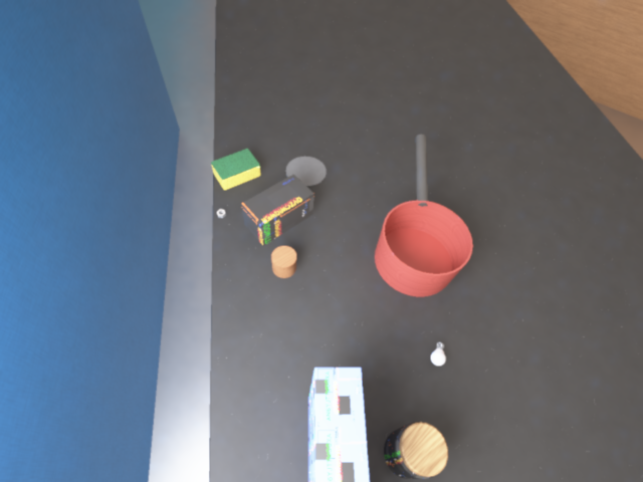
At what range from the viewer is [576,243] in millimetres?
824

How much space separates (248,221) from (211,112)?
64.06 inches

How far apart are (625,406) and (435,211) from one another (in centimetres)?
47.0

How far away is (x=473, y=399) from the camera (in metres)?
0.627

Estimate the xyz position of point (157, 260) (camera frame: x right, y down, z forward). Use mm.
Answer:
(-647, 77, 1444)

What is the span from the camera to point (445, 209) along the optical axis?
73.2 centimetres

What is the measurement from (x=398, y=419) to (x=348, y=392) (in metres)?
0.228

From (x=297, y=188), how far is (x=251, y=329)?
0.298m

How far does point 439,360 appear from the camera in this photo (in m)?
0.636

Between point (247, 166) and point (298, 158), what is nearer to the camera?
point (247, 166)

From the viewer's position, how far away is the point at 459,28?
1.320 m

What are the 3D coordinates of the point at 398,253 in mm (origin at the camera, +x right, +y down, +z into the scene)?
(162, 27, 773)

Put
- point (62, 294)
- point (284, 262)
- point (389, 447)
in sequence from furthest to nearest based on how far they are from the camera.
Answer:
point (62, 294)
point (284, 262)
point (389, 447)

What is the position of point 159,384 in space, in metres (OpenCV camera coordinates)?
(-0.584, 0.515, 1.318)

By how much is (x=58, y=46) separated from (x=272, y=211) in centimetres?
66.6

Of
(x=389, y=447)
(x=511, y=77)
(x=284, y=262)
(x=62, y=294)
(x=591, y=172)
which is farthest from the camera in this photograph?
(x=511, y=77)

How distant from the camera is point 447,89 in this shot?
111.1cm

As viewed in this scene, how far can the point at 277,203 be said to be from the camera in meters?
0.736

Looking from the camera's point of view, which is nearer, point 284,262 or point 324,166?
point 284,262

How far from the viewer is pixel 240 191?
0.843 metres

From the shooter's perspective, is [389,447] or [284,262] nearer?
[389,447]

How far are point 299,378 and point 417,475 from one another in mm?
230

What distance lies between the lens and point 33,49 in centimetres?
75.9
